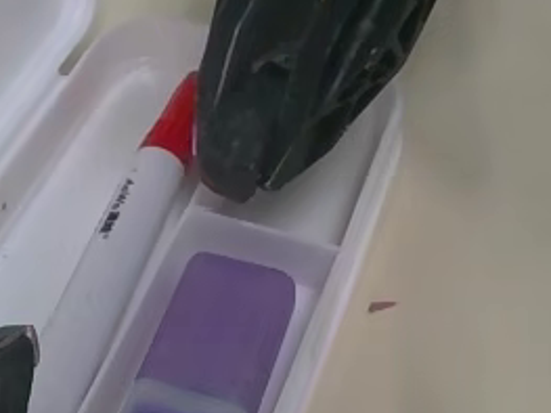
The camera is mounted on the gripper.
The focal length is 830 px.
What is the distance between the tray located at (363, 225) and the point at (405, 288), measured point to point?
A) 1.9 cm
B) 0.9 cm
Answer: A)
depth from camera for the tray located at (363, 225)
A) 20.6 cm
B) 14.1 cm
Answer: A)
What distance separates the point at (413, 288) from the point at (373, 57)?
A) 8.1 cm
B) 5.4 cm
Answer: B)
I'd like the distance from the camera to the point at (430, 196).
A) 43.9 cm
B) 21.4 cm
Answer: B)
What is the depth value of the point at (524, 237)?
A) 20.5 cm
B) 11.7 cm
Answer: A)
the depth at the point at (413, 288)?
A) 14.0 cm
B) 27.5 cm
C) 19.6 cm
Answer: C)
